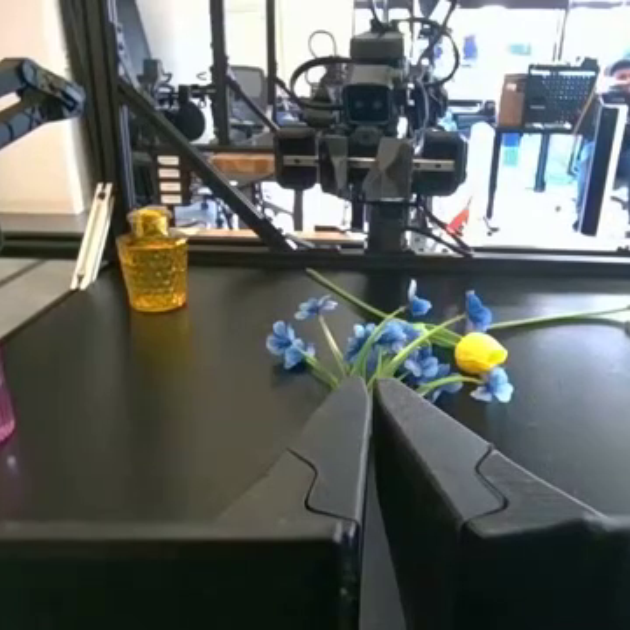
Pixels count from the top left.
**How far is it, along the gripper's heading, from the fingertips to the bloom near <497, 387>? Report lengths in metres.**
About 0.304 m

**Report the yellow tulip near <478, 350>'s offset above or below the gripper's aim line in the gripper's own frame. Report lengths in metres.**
Down 0.138 m

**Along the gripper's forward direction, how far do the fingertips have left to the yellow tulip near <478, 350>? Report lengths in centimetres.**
About 32.5 cm

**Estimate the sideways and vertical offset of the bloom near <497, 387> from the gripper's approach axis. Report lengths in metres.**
Right 0.125 m, down 0.160 m

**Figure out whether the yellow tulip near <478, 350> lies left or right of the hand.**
Right

